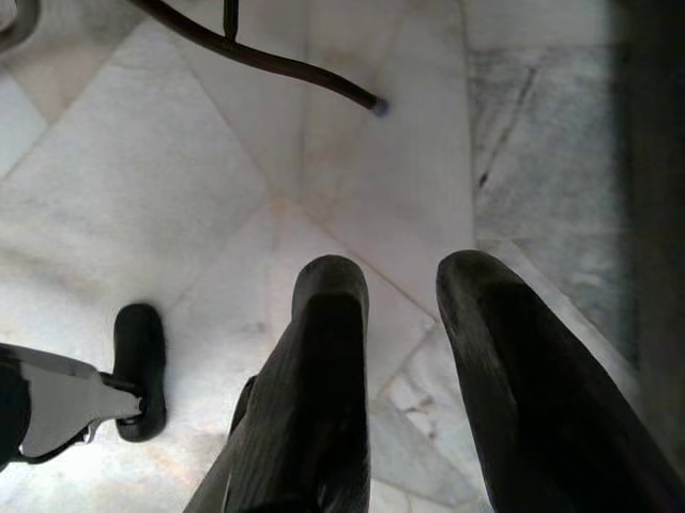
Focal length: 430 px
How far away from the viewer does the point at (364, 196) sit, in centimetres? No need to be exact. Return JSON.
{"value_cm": 65}
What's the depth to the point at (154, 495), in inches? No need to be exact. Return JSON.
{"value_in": 25}
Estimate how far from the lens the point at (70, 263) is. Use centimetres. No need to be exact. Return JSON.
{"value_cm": 65}
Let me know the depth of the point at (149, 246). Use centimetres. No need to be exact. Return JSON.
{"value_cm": 65}
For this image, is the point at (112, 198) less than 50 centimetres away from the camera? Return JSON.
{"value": false}
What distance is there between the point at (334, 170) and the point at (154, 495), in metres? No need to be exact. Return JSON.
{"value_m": 0.55}
